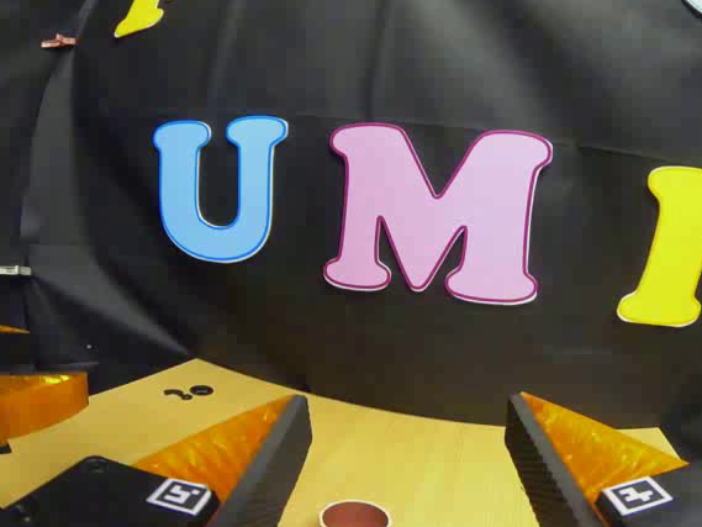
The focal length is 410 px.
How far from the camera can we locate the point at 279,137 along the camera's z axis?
66.8 centimetres

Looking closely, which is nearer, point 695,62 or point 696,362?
point 695,62

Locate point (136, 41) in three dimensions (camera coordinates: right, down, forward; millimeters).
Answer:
(-561, -594, 730)

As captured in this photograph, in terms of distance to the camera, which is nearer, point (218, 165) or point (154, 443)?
point (154, 443)

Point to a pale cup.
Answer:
(355, 526)

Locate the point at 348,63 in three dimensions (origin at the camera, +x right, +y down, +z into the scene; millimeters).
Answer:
(-14, -390, 610)

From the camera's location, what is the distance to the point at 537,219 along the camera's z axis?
56.7 cm

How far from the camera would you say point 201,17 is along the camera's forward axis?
661mm

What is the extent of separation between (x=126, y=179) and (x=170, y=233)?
0.205 metres

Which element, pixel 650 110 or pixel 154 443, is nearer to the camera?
pixel 650 110

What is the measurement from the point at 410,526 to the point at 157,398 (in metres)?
0.608

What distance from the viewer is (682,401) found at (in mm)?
534

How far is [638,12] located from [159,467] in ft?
2.772

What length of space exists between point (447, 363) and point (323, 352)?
9.76 inches

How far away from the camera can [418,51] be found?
56.6cm

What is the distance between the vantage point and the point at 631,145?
482 mm

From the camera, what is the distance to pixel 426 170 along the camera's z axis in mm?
606

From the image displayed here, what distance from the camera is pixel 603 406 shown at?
1.991ft
